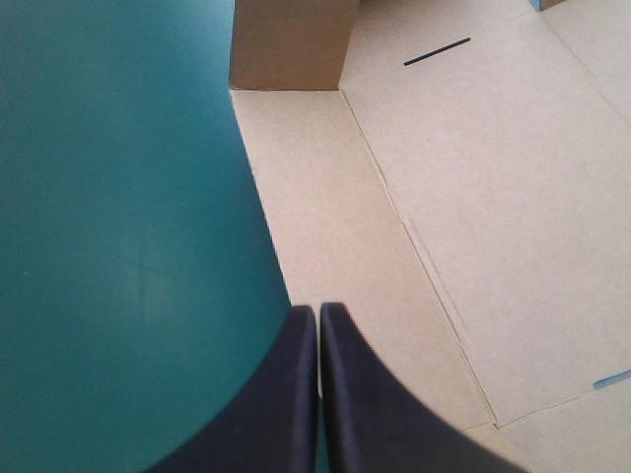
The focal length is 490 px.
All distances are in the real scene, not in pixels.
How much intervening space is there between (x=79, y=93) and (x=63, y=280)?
19.9 cm

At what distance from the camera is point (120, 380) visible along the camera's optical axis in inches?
14.03

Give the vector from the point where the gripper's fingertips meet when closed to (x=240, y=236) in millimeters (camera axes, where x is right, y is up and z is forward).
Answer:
(-58, 13, 264)

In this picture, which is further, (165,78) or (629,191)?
(165,78)

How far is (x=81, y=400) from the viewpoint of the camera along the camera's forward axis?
35.5cm

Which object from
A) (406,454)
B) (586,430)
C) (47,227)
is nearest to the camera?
(406,454)

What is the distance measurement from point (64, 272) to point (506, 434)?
1.117ft

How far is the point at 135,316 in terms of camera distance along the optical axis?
1.220ft

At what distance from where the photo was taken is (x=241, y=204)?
395mm

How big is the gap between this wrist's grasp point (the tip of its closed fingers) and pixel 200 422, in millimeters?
248

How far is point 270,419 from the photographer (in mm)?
71

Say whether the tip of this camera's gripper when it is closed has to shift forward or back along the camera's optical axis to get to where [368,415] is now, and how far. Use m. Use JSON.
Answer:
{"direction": "back", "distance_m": 0.049}

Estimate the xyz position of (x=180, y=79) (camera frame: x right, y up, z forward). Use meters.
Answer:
(-0.124, 0.128, 0.468)

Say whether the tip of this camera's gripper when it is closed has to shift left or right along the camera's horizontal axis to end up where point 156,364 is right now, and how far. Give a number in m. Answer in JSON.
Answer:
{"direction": "left", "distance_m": 0.114}

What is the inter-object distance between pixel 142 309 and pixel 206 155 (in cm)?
13.8

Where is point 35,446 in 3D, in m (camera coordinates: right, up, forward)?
(-0.192, -0.163, 0.342)

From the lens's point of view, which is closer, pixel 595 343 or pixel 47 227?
pixel 595 343

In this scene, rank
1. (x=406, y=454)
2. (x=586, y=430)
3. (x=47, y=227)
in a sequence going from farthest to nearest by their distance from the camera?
(x=47, y=227)
(x=586, y=430)
(x=406, y=454)

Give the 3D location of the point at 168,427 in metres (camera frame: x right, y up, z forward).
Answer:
(-0.097, -0.147, 0.335)

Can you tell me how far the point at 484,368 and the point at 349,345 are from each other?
24.5cm

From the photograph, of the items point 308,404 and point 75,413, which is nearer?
point 308,404

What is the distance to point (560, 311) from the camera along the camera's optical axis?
1.025 feet

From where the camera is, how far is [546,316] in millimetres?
312

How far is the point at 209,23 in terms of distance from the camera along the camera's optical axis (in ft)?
1.636

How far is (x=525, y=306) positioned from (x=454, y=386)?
7.0 centimetres

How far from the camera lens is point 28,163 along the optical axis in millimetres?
457

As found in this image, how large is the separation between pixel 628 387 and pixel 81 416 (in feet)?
1.170
